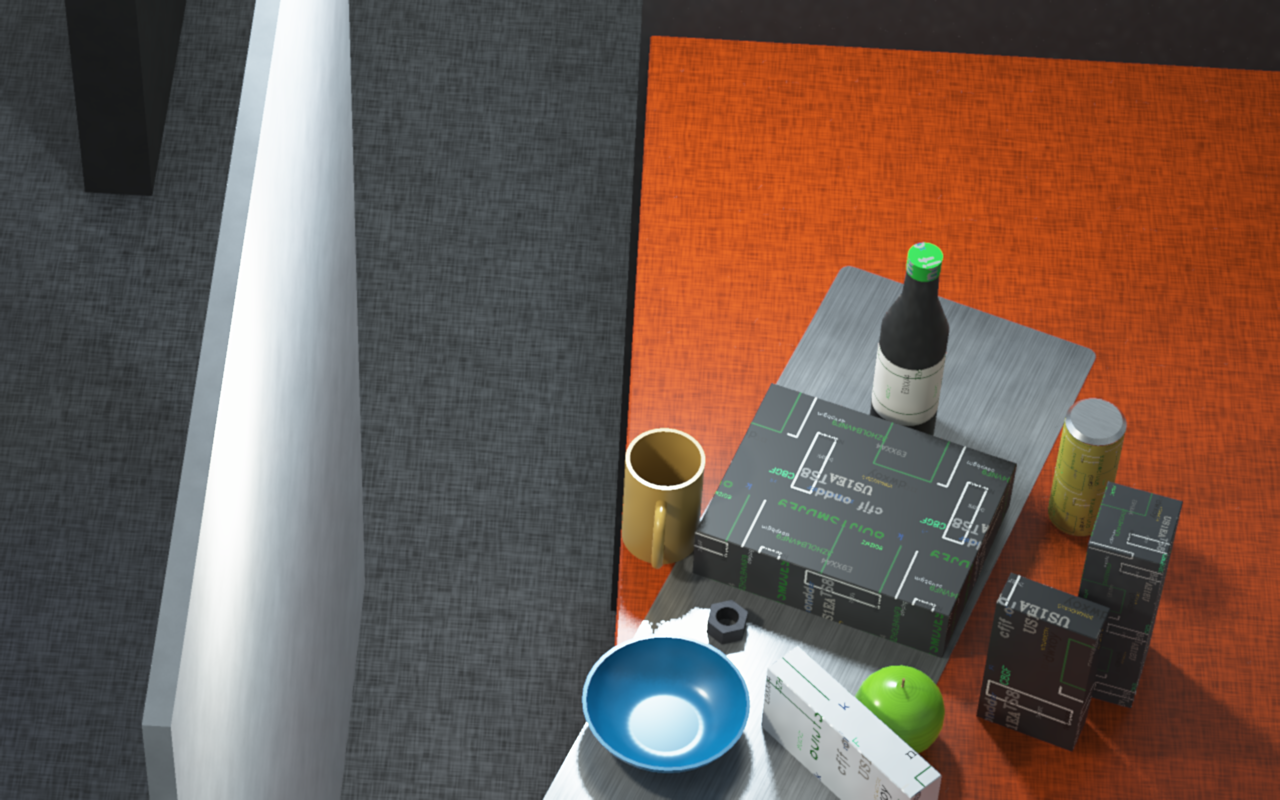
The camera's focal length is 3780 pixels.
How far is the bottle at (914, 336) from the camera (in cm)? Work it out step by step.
True span: about 5.9 cm
Opposite edges: (880, 332), (947, 341)
Apparent span = sqrt((947 - 880)^2 + (341 - 332)^2) = 68 px
Depth = focal length * true span / apparent span = 3780 * 5.9 / 68 = 328.0 cm
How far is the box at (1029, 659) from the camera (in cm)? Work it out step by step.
True span: about 9.3 cm
Opposite edges: (988, 650), (1095, 674)
Apparent span = sqrt((1095 - 988)^2 + (674 - 650)^2) = 110 px
Depth = focal length * true span / apparent span = 3780 * 9.3 / 110 = 319.6 cm
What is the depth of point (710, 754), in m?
3.16
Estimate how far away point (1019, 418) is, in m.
3.44
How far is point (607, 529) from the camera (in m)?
4.54
